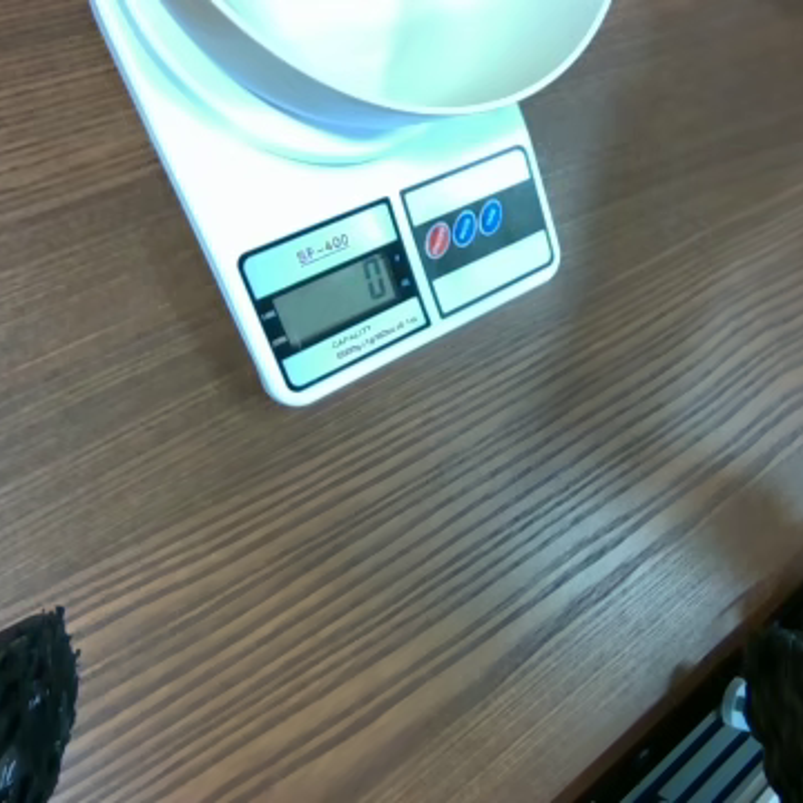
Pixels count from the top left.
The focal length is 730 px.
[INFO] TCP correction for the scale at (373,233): 2 centimeters to the left, then 1 centimeter up
